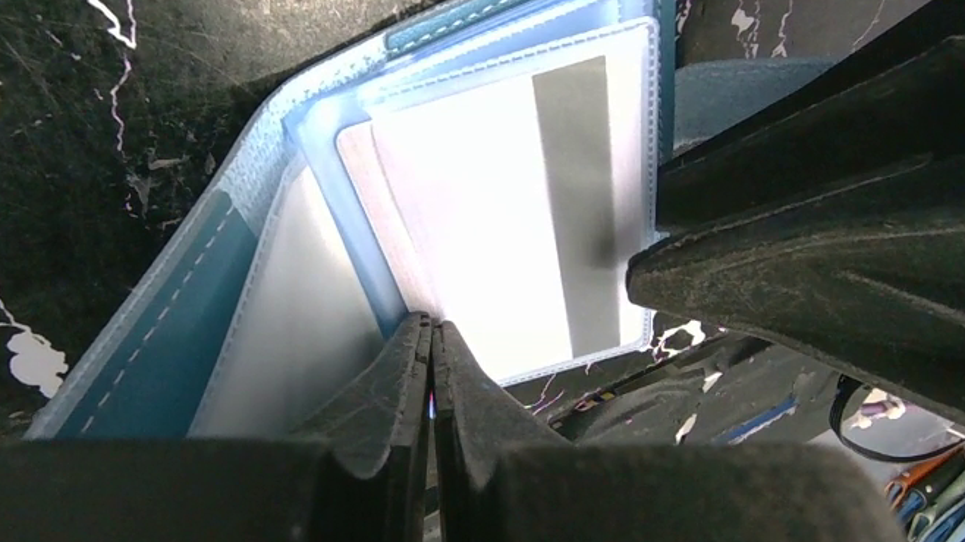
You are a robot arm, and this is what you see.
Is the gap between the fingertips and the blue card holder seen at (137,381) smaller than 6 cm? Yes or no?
No
